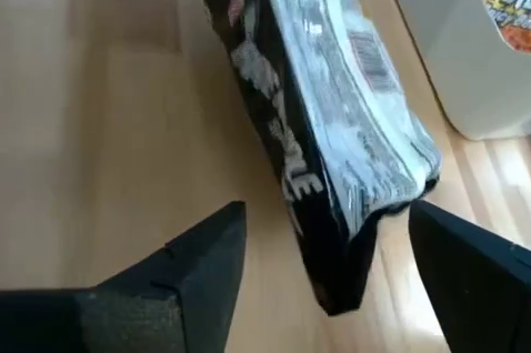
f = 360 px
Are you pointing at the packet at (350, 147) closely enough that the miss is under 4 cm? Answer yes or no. Yes.
